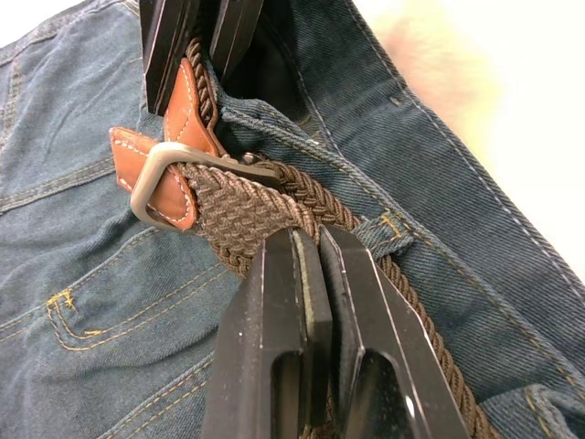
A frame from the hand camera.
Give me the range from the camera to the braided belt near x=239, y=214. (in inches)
4.0 inches
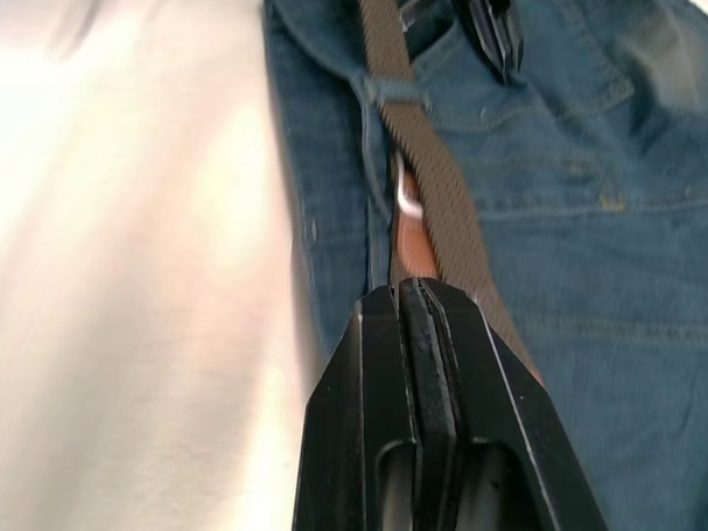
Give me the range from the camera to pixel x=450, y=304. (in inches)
3.0 inches
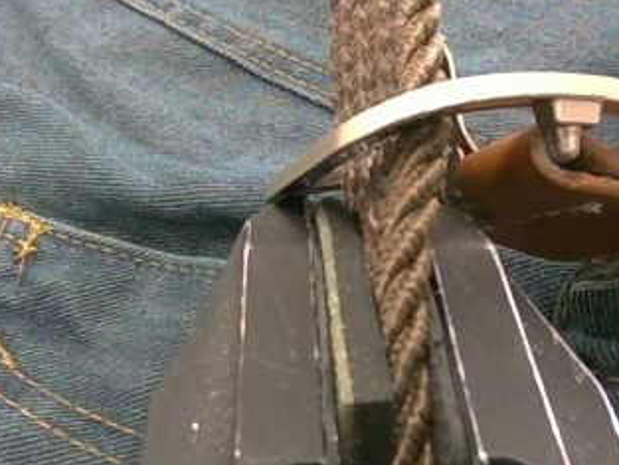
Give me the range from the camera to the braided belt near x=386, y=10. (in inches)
3.3 inches
